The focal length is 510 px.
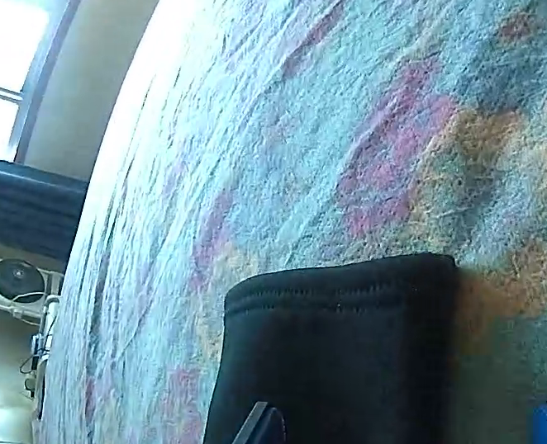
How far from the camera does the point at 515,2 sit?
11.7cm

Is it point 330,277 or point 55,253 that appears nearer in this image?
point 330,277

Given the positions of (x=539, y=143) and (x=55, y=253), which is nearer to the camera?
(x=539, y=143)

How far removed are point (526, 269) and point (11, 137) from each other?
3313 mm

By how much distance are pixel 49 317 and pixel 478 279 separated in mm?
2313

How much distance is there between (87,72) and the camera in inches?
110.30

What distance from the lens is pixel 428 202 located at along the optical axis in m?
0.124

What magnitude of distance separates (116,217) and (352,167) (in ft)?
1.299

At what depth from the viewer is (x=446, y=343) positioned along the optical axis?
107mm

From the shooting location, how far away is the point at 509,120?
4.27 inches

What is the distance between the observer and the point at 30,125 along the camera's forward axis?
110.58 inches

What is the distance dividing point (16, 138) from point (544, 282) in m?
3.272

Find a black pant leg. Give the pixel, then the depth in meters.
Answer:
(331, 408), 0.115 meters

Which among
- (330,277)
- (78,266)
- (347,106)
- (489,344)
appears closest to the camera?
(489,344)

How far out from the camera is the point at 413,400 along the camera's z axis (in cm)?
10.5

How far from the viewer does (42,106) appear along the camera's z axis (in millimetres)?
2796

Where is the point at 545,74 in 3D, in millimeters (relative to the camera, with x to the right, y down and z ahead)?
(60, -36, 102)

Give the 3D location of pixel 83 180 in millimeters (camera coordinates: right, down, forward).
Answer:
(-1188, -276, 3001)
